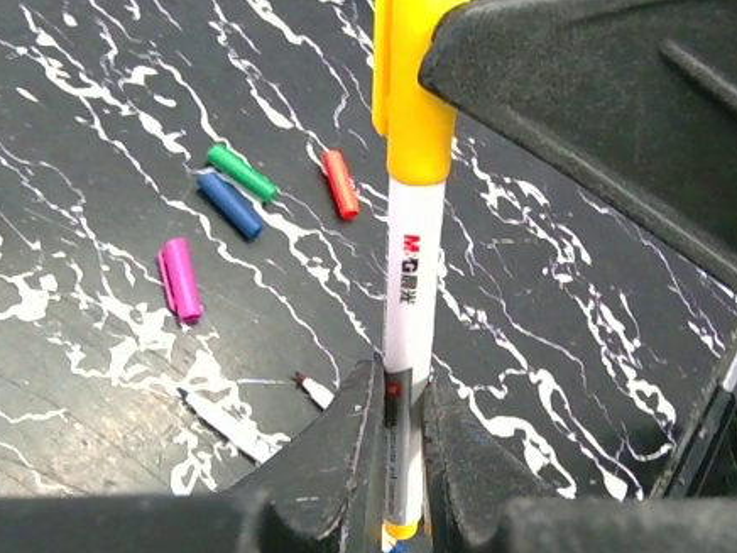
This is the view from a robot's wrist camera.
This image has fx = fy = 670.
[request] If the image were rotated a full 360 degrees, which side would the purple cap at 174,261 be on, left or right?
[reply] Left.
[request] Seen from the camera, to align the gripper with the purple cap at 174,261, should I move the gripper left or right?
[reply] Left.
